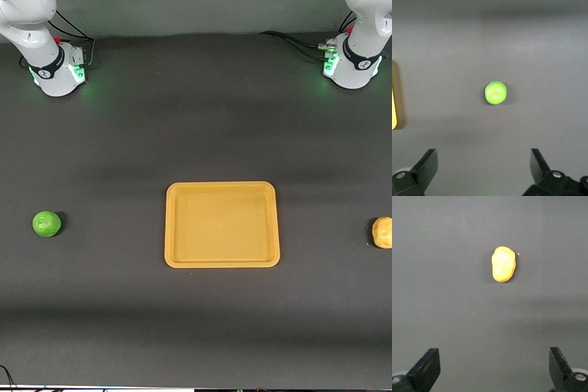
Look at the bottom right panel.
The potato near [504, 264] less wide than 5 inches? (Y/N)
Y

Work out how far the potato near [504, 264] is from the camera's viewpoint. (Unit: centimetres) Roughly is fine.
47 centimetres

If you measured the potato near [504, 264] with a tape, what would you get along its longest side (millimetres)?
92 millimetres

